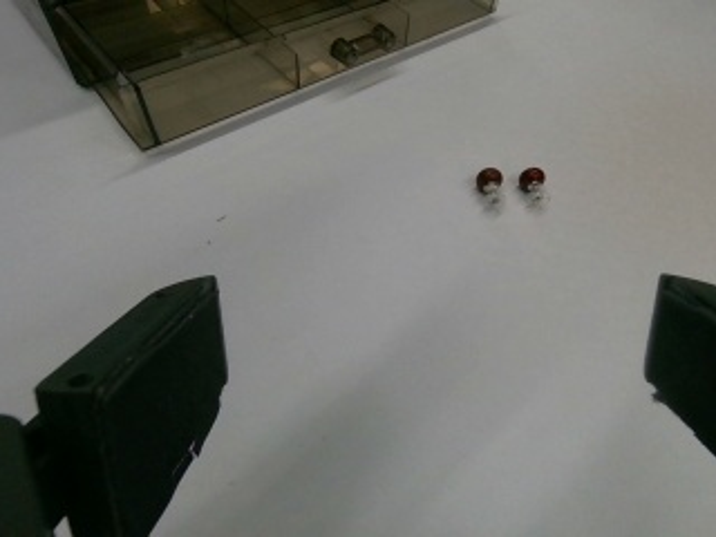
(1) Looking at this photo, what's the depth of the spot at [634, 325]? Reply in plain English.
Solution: 17.5cm or so.
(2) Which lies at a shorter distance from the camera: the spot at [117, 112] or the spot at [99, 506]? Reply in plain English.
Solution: The spot at [99, 506] is in front.
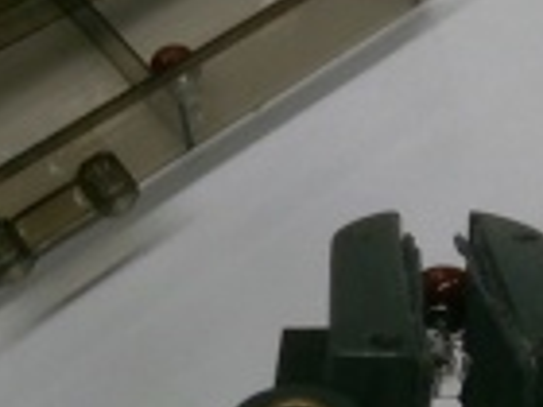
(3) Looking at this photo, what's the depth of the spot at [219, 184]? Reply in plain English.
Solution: 20.2cm or so.
